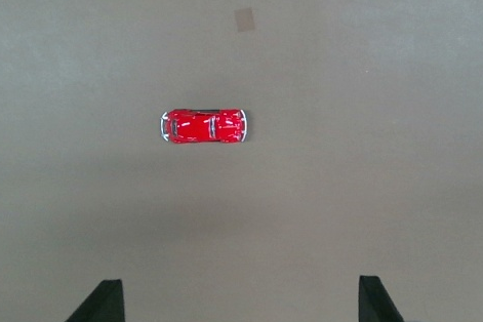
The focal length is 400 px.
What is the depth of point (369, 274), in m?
0.575
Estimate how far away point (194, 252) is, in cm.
58.5
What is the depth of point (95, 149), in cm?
57.0
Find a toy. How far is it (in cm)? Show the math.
Location: (203, 126)
Edges: (161, 126), (246, 126)
Size in the image = 246 − 161 = 85 px
Actual size ≈ 11.9 cm
Distance from the camera = focal length × actual size ÷ size in the image = 400 × 11.9 ÷ 85 = 56.0 cm
